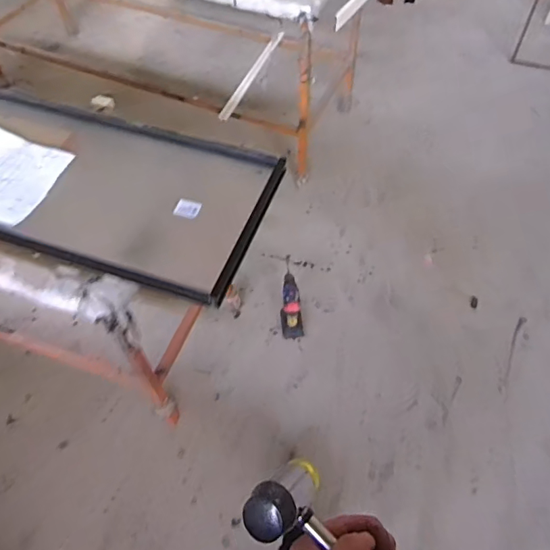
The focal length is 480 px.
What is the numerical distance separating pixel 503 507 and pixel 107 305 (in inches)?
51.66

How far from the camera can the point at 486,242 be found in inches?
78.55

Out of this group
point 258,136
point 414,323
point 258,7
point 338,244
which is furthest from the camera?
point 258,136

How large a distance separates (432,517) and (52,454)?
4.045 feet

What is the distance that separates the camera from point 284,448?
1567mm

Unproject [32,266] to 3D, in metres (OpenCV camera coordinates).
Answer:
(-0.502, -0.018, 0.998)

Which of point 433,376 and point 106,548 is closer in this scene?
point 106,548

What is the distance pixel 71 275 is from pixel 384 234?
4.753 ft

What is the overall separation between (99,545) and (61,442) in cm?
35.9

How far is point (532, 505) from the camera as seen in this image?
146.4cm

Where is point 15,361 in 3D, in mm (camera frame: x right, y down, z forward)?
(-958, 318, 1774)

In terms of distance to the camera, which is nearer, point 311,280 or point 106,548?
point 106,548

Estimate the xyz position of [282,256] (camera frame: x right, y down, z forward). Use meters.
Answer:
(0.033, -0.079, 2.037)

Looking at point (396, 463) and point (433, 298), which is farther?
point (433, 298)

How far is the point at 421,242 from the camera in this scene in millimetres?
2065

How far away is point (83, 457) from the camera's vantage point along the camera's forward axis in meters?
1.587

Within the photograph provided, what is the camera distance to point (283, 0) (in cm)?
158.7

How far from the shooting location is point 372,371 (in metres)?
1.717

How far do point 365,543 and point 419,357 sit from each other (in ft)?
4.623

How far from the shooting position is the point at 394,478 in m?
1.514

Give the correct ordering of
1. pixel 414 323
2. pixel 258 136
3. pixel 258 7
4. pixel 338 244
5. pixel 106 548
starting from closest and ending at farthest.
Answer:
pixel 106 548 < pixel 258 7 < pixel 414 323 < pixel 338 244 < pixel 258 136

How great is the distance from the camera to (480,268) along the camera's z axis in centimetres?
195.2

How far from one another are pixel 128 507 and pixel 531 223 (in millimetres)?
2007
